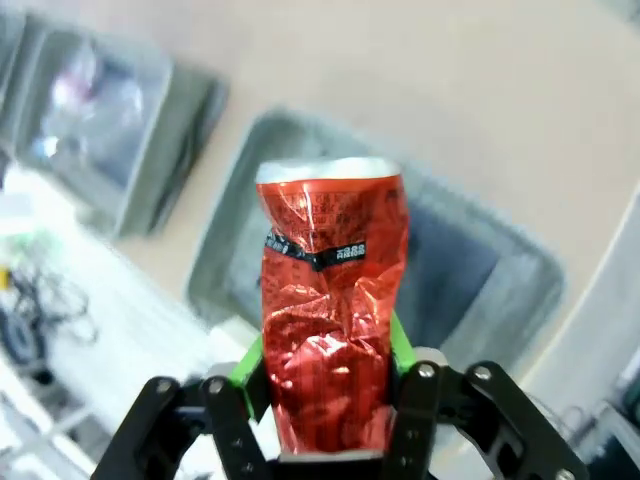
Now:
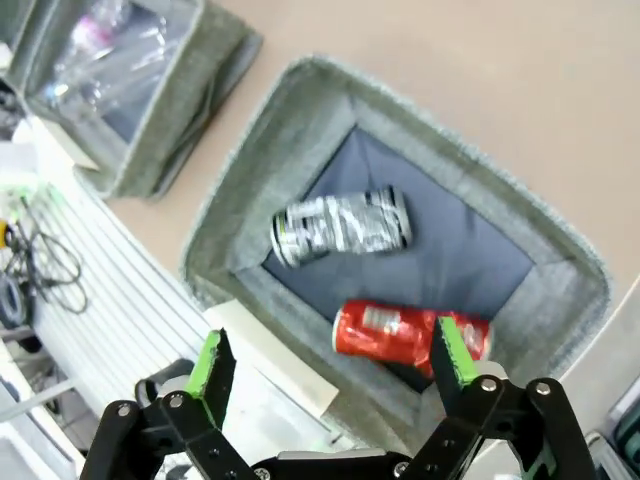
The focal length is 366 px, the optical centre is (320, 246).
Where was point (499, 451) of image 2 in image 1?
hidden
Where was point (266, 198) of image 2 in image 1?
[252, 228]
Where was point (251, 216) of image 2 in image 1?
[241, 244]
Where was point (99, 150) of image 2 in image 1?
[93, 197]
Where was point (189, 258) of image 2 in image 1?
[192, 288]
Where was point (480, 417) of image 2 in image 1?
on the gripper
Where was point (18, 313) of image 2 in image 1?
[30, 349]
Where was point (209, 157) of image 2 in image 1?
[197, 192]
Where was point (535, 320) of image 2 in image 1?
[506, 307]
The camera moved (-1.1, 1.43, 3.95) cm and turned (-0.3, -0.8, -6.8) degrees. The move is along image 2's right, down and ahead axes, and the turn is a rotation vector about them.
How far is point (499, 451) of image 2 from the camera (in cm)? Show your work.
Same point in image 1: hidden, so can't triangulate
Depth by eye ≈ 108.4 cm
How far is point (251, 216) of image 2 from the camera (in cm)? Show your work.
Same point in image 1: (241, 244)
Lens distortion: small
Without the rotation = (241, 244) rotated by (0.3, 0.8, 6.8) degrees = (247, 233)
Parallax in y = 233 − 216 = 17 px
Pixels from centre = 233 − 246 = -13 px
Depth = (focal length × move down − pixels from centre × move ahead) / parallax = (366 × 1.43 − (-13) × 3.95) / 17 = (523.38 − (-51.35)) / 17 = 574.73 / 17 = 33.8 cm
